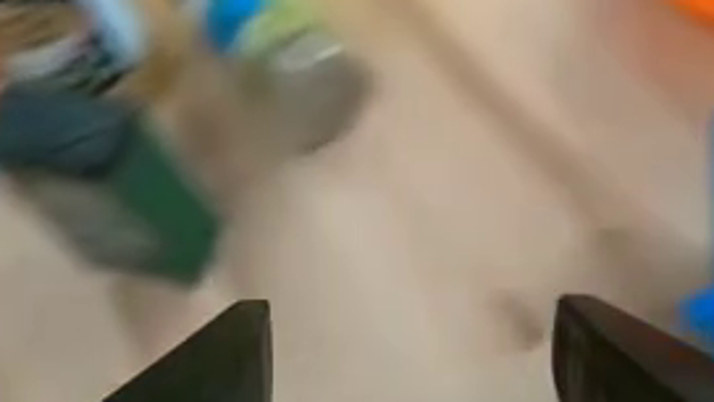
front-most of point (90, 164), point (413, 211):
Point (90, 164).
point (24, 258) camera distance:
35.5 centimeters.
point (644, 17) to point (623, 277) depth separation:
5.4 centimeters.
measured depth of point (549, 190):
31.5 centimeters.
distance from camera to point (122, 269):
33.5 centimeters.
